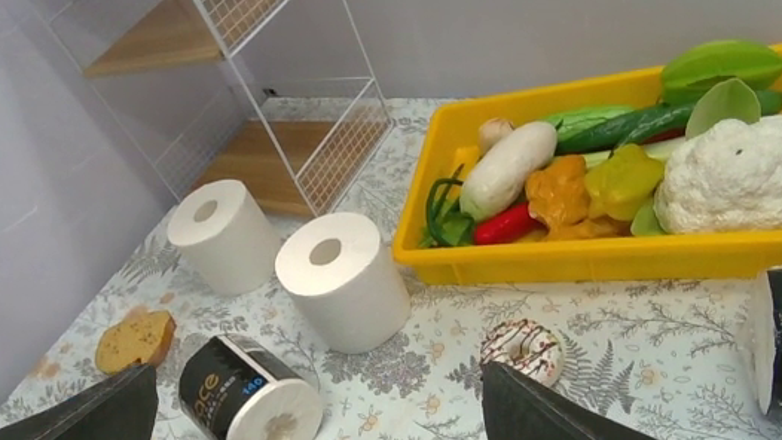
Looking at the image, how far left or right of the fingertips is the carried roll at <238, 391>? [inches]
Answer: From here, 2.9 inches to the left.
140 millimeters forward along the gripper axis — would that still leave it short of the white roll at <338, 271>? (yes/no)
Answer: yes
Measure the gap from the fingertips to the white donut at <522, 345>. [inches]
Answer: 15.5 inches, roughly.
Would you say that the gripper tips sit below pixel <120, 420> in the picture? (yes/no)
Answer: No.
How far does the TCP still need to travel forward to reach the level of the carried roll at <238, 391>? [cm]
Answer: About 18.6 centimeters.
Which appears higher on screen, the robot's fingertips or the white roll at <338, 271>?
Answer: In the photo, the white roll at <338, 271> appears higher than the robot's fingertips.
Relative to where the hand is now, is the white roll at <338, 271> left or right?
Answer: right
